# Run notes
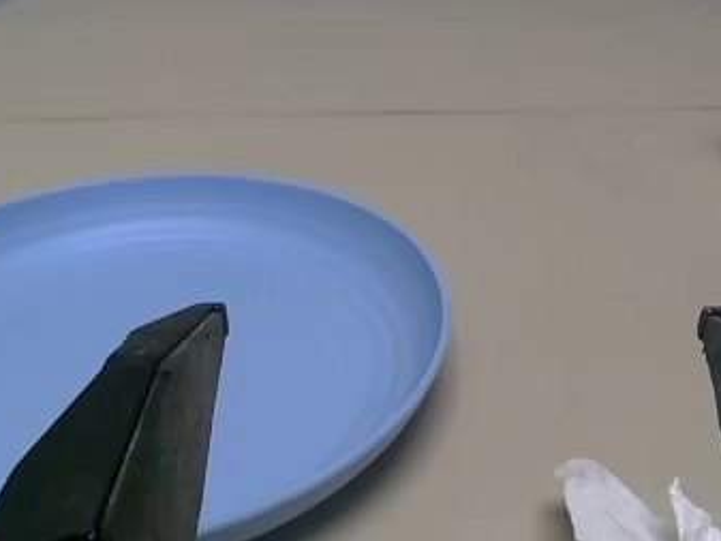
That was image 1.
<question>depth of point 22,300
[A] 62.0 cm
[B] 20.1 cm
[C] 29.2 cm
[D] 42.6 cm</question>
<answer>C</answer>
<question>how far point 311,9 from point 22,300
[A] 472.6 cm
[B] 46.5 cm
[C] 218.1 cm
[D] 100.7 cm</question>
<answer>B</answer>
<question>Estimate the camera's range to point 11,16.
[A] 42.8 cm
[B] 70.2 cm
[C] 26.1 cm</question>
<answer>B</answer>
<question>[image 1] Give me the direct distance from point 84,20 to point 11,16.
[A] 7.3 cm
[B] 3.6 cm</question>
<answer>A</answer>
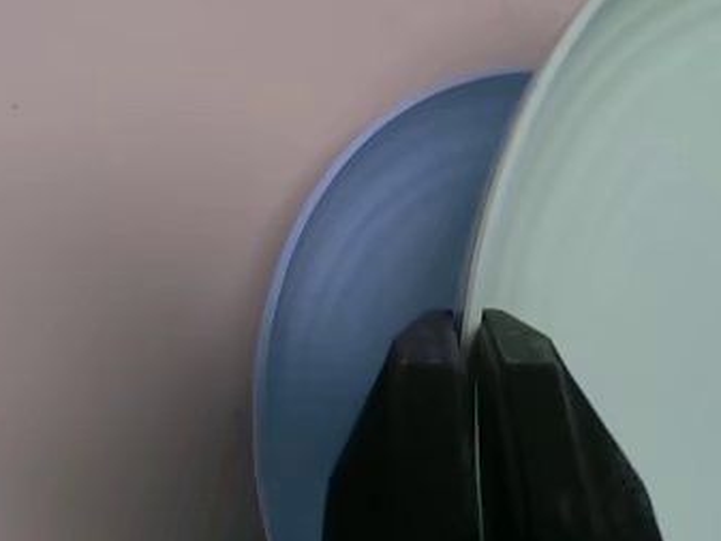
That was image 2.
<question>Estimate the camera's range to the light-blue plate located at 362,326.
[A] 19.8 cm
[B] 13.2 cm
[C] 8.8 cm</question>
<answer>A</answer>
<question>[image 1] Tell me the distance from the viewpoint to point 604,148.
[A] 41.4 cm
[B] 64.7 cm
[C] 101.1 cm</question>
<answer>A</answer>
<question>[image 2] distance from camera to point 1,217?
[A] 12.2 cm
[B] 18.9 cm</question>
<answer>B</answer>
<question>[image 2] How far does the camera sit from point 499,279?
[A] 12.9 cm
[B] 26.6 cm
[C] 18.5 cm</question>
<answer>A</answer>
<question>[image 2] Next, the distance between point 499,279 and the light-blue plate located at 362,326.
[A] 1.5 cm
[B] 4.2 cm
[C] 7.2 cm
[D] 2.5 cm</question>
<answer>C</answer>
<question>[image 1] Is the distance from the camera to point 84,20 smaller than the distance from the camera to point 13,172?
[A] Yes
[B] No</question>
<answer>B</answer>
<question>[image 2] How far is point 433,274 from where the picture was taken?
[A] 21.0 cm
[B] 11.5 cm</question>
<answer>A</answer>
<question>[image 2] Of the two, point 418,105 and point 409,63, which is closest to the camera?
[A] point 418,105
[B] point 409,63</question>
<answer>A</answer>
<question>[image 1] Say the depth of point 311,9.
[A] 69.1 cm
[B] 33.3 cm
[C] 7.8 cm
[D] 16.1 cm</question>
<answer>A</answer>
